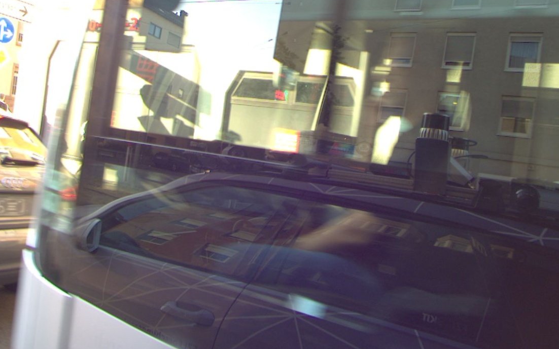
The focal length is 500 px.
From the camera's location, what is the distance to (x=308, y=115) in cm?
110

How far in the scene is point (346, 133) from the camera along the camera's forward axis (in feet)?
3.62

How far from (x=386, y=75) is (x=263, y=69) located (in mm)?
355

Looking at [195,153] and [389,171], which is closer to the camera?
[389,171]

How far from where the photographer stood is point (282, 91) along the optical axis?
117 centimetres

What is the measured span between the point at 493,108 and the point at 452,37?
18 centimetres

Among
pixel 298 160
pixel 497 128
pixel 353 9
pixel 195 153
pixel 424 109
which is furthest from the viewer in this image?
pixel 298 160

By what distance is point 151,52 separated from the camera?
1.29 metres

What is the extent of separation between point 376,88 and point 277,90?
24cm

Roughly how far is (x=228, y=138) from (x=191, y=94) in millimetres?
174

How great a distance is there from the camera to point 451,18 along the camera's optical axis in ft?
3.45

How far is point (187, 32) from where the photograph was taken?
131cm

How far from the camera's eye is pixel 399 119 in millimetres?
1278

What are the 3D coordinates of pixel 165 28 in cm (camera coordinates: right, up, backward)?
(-33, 41, -141)

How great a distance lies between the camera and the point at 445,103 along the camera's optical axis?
116cm

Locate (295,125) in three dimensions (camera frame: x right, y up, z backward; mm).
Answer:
(38, 116, -1227)

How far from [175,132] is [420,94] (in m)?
0.64

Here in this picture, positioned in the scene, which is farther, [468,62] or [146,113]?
[146,113]

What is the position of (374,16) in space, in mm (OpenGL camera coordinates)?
(213, 346, -1153)

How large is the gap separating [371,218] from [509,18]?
2.57 meters

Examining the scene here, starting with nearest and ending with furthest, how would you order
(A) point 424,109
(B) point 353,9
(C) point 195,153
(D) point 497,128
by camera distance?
(B) point 353,9 < (D) point 497,128 < (A) point 424,109 < (C) point 195,153

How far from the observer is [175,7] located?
1346mm

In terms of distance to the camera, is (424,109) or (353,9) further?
(424,109)
